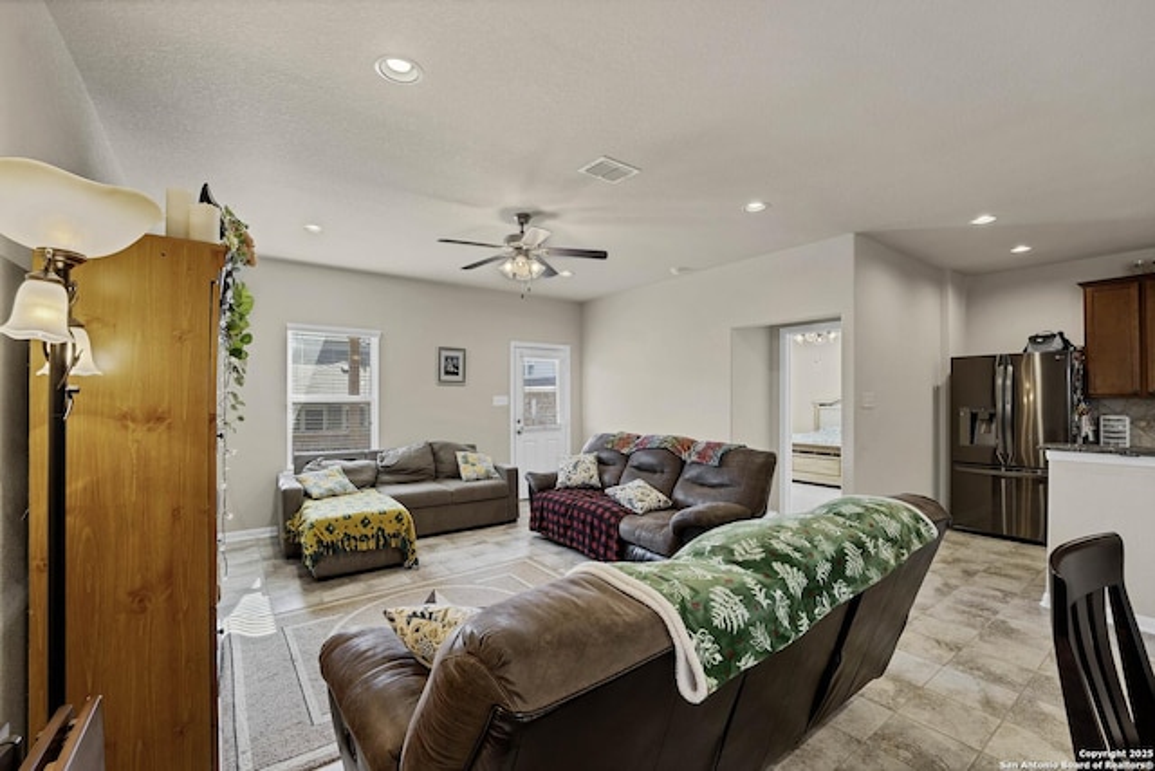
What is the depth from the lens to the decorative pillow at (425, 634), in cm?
145.0
